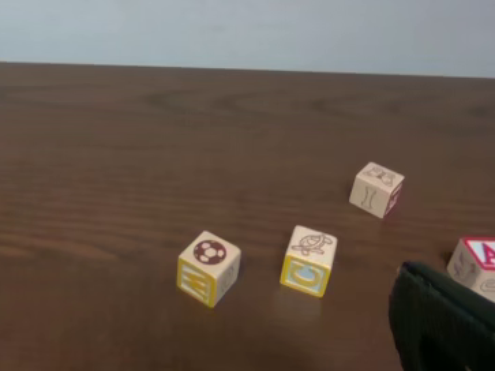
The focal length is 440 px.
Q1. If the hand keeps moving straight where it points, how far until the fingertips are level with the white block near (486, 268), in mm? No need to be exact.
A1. 143 mm

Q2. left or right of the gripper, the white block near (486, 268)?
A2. right

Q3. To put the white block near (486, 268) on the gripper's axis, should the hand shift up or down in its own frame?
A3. down

